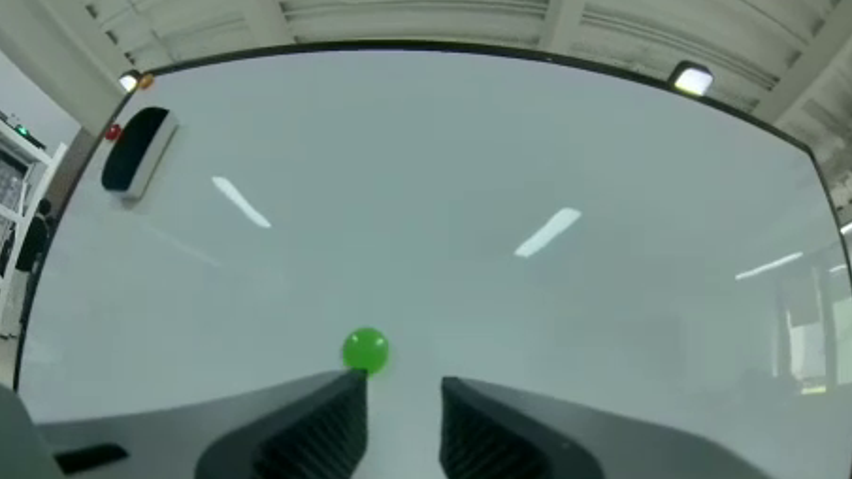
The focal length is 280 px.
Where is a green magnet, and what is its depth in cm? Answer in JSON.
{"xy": [362, 353], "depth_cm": 18.8}
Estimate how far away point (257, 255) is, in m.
0.225
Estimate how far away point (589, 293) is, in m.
0.194
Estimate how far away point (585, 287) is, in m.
0.196
